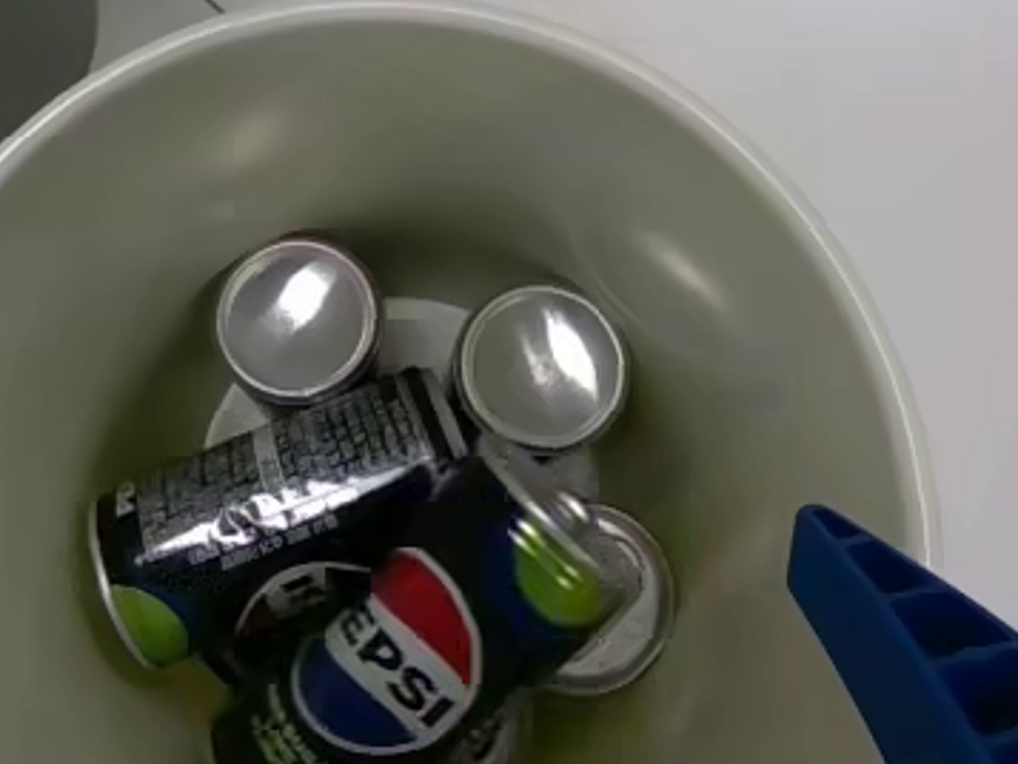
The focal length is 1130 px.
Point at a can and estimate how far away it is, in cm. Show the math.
Pixel: (497, 580)
Edge pixels: (349, 604), (475, 728)
Size in pixels = √((475 - 349)² + (728 - 604)²) = 177 px
Physical size ≈ 4.0 cm
Depth = focal length × physical size / size in pixels = 1130 × 4.0 / 177 = 25.5 cm
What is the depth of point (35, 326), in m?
0.275
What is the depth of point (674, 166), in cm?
24.3
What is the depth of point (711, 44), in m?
0.460
